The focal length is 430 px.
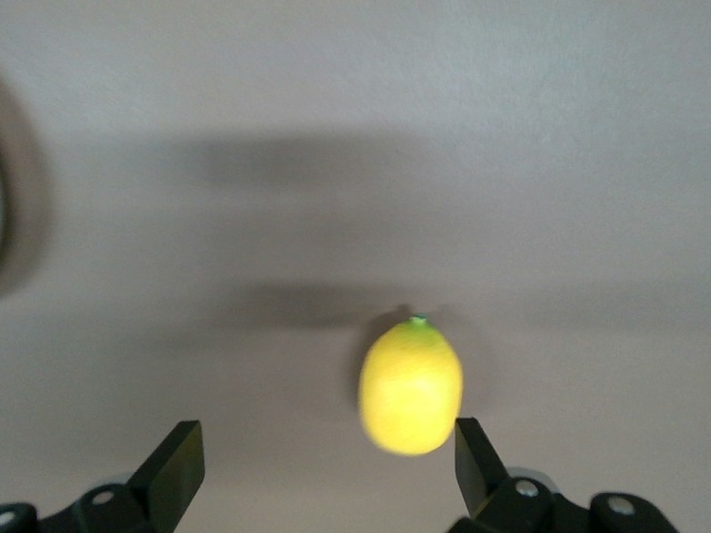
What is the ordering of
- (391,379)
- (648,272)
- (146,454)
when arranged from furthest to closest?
(146,454)
(648,272)
(391,379)

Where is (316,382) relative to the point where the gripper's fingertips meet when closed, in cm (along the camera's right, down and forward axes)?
(-1.9, 2.0, 13.7)

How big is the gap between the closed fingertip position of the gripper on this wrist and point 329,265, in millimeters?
126

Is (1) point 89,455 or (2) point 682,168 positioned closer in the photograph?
(2) point 682,168

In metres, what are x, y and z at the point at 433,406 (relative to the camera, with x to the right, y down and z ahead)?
(0.042, 0.076, 0.237)

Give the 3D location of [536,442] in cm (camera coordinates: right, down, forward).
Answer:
(12.6, 12.3, 30.2)

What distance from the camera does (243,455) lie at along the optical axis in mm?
325

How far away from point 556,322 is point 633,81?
0.144m

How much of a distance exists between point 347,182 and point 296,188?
0.031 meters

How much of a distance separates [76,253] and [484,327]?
0.275 m

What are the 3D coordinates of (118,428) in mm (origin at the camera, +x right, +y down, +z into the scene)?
(-184, 123, 327)

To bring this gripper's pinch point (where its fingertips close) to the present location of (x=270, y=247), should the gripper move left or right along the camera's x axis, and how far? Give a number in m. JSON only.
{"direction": "left", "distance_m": 0.045}

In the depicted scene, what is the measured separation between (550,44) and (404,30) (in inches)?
3.06

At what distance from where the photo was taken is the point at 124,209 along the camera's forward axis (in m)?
0.273

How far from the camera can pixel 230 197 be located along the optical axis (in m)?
0.266

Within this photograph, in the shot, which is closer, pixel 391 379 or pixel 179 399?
pixel 391 379

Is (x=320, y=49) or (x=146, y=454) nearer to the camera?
(x=320, y=49)

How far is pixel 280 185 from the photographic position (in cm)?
26.1

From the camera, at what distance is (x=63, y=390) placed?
1.049 feet

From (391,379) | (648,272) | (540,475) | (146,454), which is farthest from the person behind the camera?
(146,454)

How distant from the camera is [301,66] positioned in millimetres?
240

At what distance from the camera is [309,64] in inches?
9.42

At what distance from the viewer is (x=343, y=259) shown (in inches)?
10.71

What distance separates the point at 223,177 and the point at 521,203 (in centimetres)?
18.0

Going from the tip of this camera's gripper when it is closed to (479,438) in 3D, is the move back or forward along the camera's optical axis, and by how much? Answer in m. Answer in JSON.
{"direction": "back", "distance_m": 0.032}

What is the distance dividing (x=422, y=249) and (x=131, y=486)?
0.196m

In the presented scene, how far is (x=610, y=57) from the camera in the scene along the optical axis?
22.6cm
